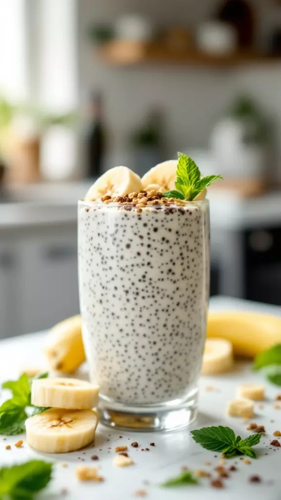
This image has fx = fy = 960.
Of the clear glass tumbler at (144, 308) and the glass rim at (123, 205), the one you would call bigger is the clear glass tumbler.
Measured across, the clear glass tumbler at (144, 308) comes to 2.8 inches.
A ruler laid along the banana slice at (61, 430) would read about 1.5 inches.
